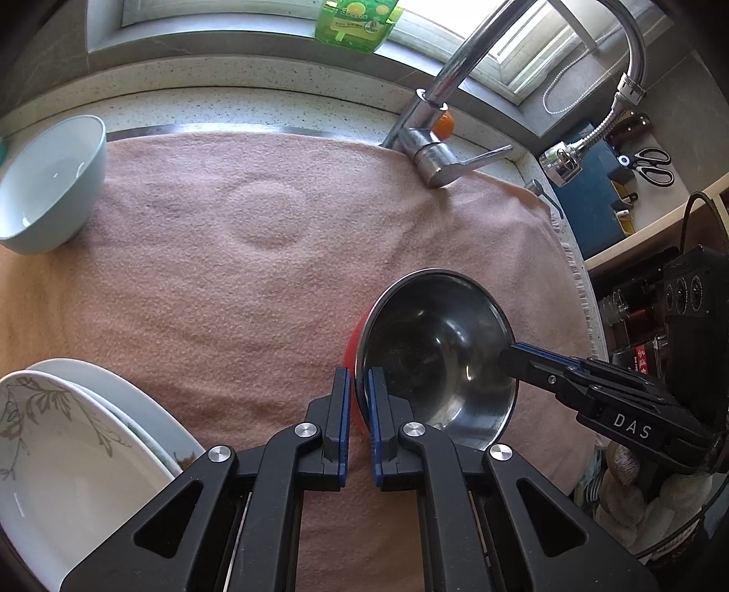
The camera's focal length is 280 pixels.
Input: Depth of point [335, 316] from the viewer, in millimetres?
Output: Around 179 mm.
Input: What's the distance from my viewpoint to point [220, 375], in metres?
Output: It's roughly 0.138 m from the lens.
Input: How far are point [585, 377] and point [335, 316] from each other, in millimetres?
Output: My estimate is 152 mm.
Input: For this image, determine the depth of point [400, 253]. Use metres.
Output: 0.217 m from the camera.
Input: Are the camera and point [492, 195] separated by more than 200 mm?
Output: Yes.
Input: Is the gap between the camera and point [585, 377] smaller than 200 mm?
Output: Yes.
